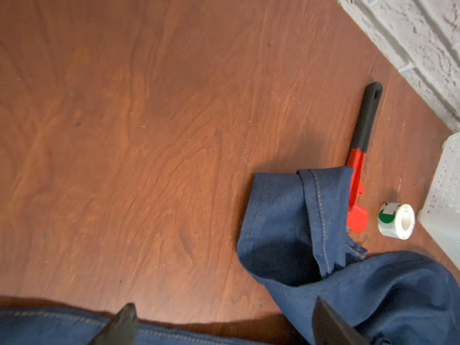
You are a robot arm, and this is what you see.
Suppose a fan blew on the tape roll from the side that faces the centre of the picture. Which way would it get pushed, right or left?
right
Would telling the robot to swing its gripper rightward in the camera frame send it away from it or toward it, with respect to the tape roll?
toward it
